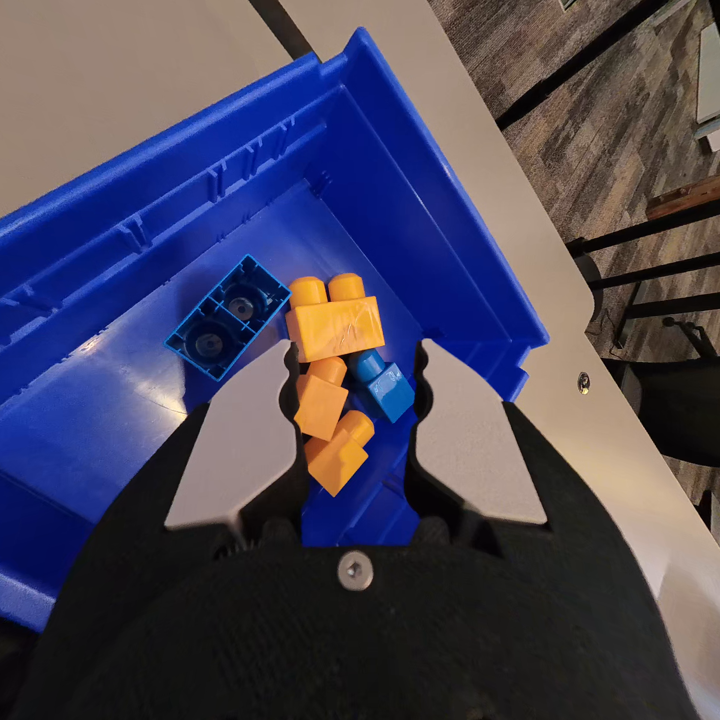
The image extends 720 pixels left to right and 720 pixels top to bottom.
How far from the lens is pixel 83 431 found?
0.17m

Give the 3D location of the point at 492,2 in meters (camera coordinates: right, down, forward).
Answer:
(0.626, -1.686, 1.423)

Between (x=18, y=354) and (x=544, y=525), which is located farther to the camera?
(x=18, y=354)

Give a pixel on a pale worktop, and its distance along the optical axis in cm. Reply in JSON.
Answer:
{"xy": [117, 78], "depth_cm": 18.5}

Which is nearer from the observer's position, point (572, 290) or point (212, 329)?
point (212, 329)

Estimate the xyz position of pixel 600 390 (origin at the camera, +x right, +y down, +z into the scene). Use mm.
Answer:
(401, 51, 503)

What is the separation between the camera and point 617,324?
1.89 m

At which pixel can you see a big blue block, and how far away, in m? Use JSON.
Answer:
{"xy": [228, 315], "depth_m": 0.160}

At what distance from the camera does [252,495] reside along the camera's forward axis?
0.215 feet

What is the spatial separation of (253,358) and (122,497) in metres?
0.16

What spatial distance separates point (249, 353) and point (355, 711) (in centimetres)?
20.2

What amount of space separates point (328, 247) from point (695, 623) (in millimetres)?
1093

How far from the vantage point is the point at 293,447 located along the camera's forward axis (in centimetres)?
7.7

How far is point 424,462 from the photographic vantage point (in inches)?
2.88

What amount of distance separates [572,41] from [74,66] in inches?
104.85

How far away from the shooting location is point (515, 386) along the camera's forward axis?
0.20 m

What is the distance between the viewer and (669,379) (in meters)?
0.73

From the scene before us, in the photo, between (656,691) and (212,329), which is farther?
(212,329)

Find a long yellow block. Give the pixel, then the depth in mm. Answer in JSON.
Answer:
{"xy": [335, 331], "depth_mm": 212}

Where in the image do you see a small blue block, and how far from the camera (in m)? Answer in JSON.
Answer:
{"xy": [383, 386], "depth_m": 0.230}

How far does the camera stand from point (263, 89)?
4.95 inches
